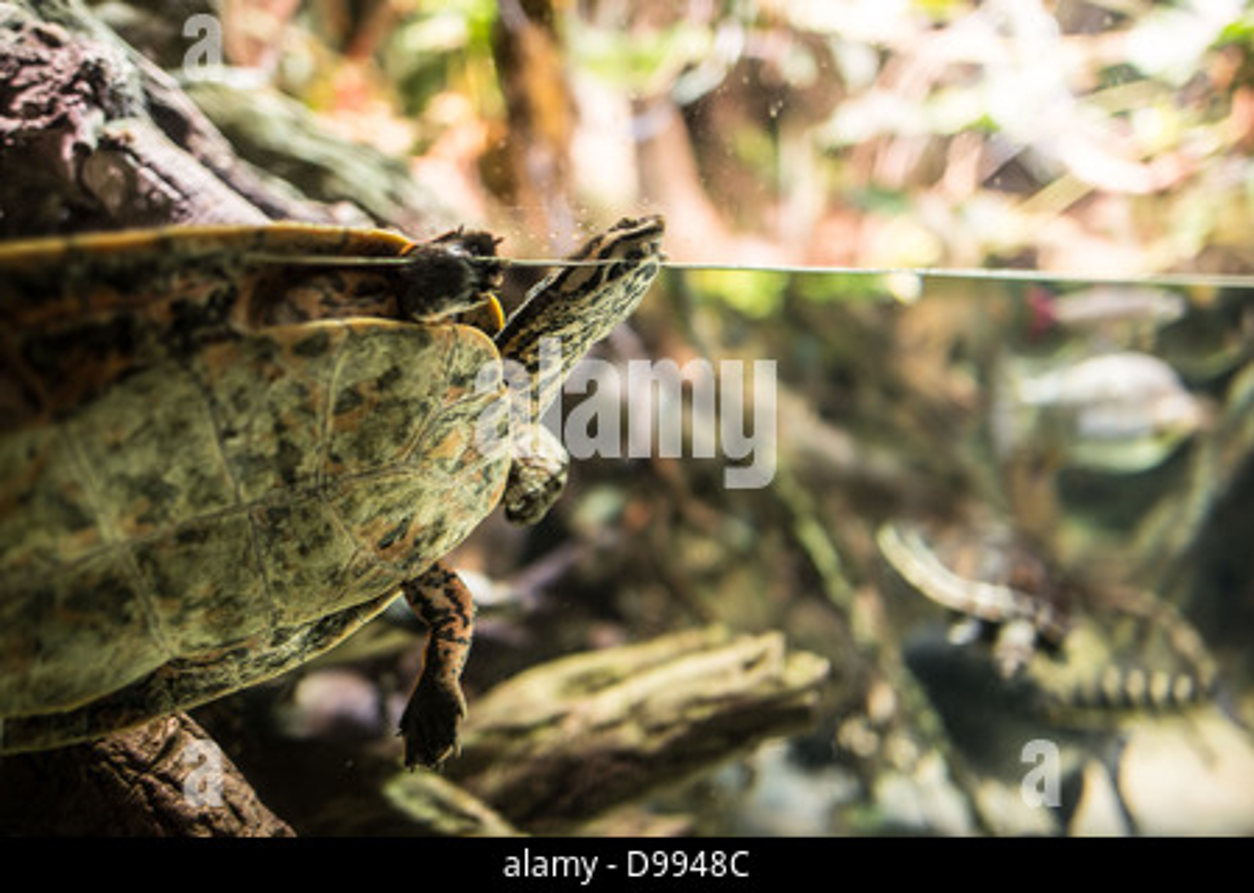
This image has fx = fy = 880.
<question>What's the range from the camera to the wooden log at pixel column 629, row 721 (centimeters)? Round it. Leave out the unit.</question>
<answer>36</answer>
<question>What's the range from the camera to pixel column 615, row 207 (centimeters)? Round it. Leave out the unit.</question>
<answer>25</answer>
<question>What's the range from the camera to pixel column 1009, row 255 (centimeters)? Round it. Leave out the unit.</question>
<answer>35</answer>
